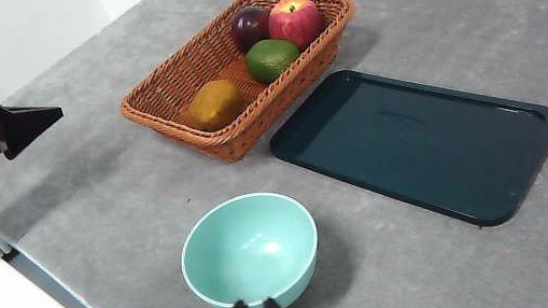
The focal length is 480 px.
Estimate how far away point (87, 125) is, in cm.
71.5
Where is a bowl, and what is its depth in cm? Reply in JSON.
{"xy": [250, 249], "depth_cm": 46.2}
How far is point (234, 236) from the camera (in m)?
0.454
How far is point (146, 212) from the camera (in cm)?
55.7
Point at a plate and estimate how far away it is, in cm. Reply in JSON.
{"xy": [418, 141], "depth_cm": 51.2}
